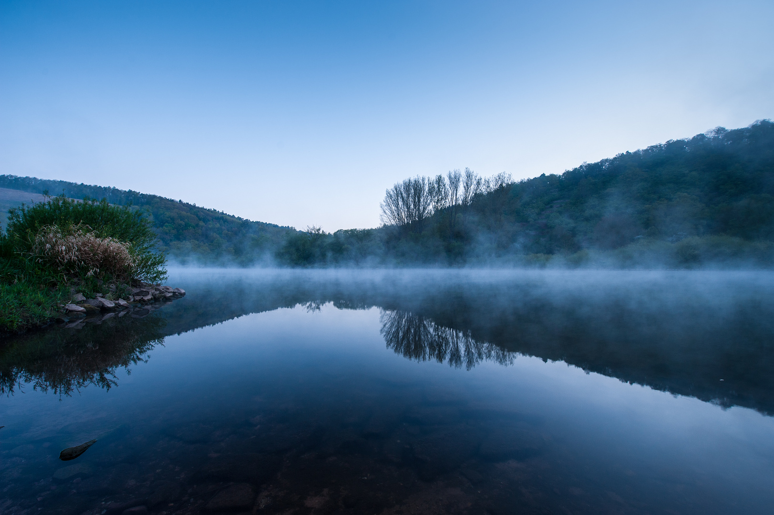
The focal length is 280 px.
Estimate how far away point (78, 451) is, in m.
1.84
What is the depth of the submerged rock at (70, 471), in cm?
166.9
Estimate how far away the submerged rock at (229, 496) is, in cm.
146.0
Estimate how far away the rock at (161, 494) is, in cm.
148.6
